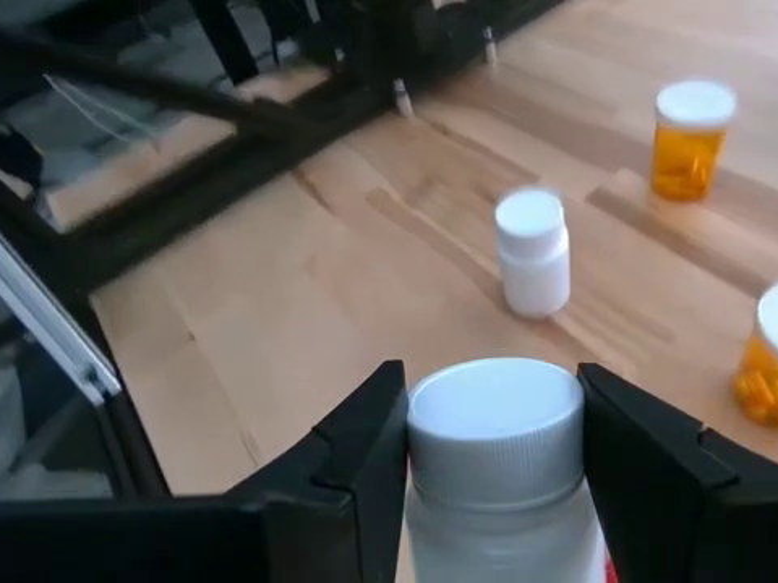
How long is it, the white bottle at (529, 211)?
About 3.0 inches.
Tell me if the white bottle at (529, 211) would slide into a 1 inch opening without touching the sides.
No.
closer one? the white cap at (496, 407) / the white bottle at (529, 211)
The white cap.
